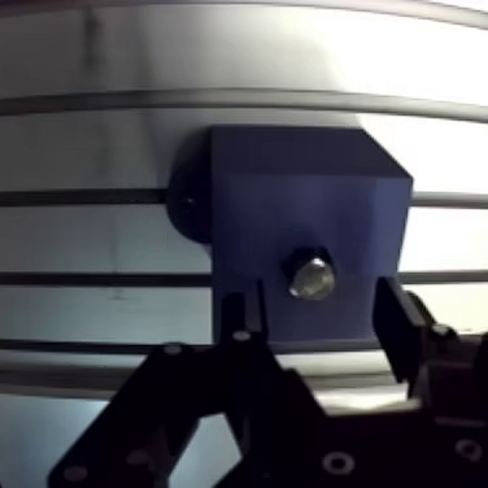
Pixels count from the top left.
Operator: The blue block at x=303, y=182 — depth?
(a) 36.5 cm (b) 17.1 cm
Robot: (b) 17.1 cm
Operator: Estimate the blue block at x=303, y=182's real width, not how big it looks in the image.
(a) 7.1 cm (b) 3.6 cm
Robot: (a) 7.1 cm
